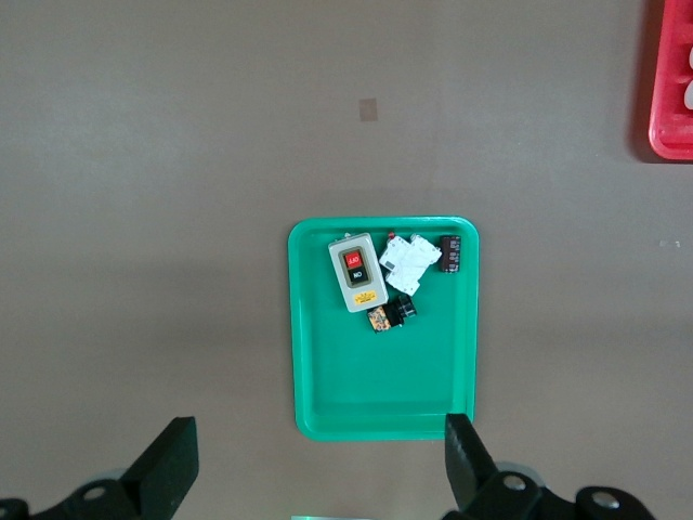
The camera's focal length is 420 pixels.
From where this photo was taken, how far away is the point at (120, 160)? 23.1in.
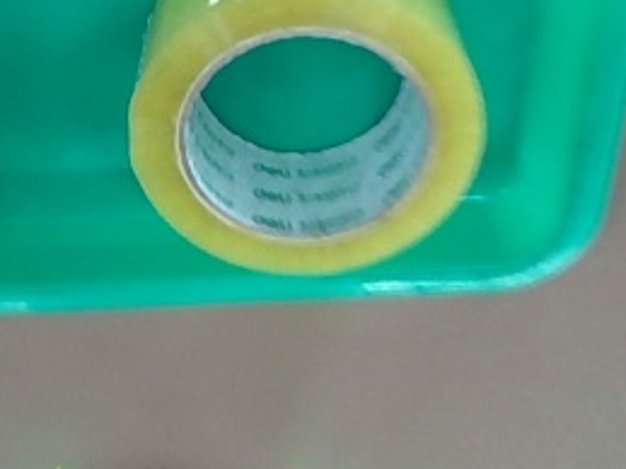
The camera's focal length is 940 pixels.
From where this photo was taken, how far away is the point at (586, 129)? 13.0in.
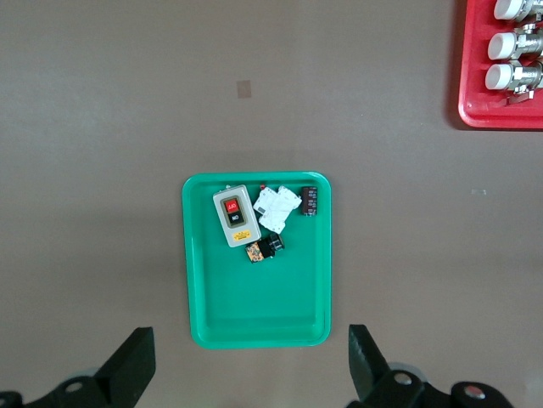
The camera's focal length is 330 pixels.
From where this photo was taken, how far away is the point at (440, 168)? 23.9in.
